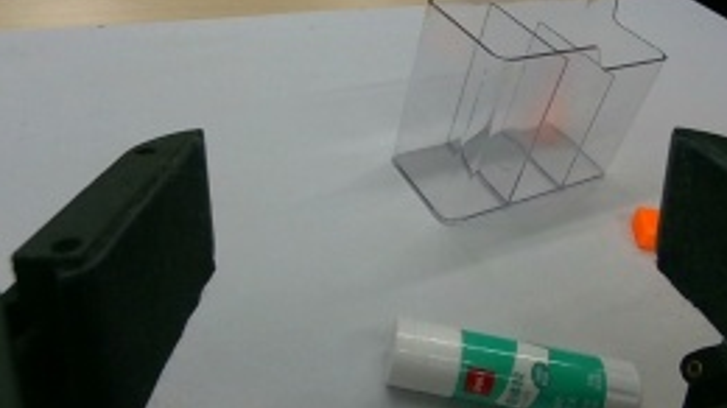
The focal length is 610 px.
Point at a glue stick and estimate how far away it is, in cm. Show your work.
Pixel: (457, 364)
Opposite edges: (393, 351), (638, 399)
Size in pixels = √((638 − 393)² + (399 − 351)²) = 250 px
True size ≈ 9.4 cm
Depth = focal length × true size / size in pixels = 610 × 9.4 / 250 = 22.9 cm
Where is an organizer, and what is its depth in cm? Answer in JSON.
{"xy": [535, 71], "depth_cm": 27.1}
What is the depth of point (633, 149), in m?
0.410
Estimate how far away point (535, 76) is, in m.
0.274
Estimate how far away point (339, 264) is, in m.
0.284
